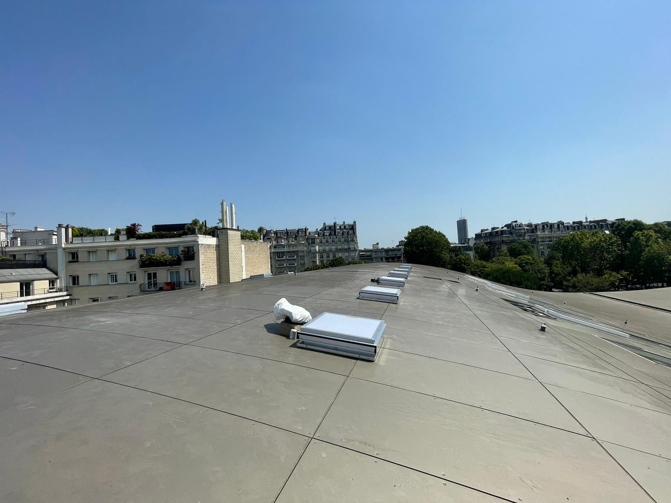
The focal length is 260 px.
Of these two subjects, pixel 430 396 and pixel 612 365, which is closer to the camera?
pixel 430 396

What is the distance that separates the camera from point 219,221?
36375 millimetres

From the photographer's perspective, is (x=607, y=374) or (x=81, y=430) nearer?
(x=81, y=430)

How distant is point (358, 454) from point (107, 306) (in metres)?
9.96

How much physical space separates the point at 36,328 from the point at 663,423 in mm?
11250

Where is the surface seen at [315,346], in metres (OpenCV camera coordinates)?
(-0.36, 1.70, 4.61)

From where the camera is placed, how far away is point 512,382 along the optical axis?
3.87 meters

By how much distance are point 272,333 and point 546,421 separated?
449cm

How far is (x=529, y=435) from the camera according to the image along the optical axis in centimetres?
272

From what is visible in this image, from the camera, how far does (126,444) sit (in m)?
2.29

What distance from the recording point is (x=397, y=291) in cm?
951

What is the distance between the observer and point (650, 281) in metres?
42.0

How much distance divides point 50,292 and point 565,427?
39.2 metres

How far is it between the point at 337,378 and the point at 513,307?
10922mm

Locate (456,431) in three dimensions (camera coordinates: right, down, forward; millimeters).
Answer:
(1266, 1881, 2699)

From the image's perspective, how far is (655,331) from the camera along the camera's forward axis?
11.2 metres

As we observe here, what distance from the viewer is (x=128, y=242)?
94.5ft

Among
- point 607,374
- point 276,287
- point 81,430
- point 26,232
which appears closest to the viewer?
point 81,430

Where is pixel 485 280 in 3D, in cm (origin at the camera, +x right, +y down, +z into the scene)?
(1454, 282, 2494)

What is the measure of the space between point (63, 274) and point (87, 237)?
4.77 m

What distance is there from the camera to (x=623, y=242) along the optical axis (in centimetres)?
5031

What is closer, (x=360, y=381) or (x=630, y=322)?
(x=360, y=381)

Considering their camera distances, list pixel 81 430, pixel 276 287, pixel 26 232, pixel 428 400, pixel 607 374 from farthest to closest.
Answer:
pixel 26 232, pixel 276 287, pixel 607 374, pixel 428 400, pixel 81 430
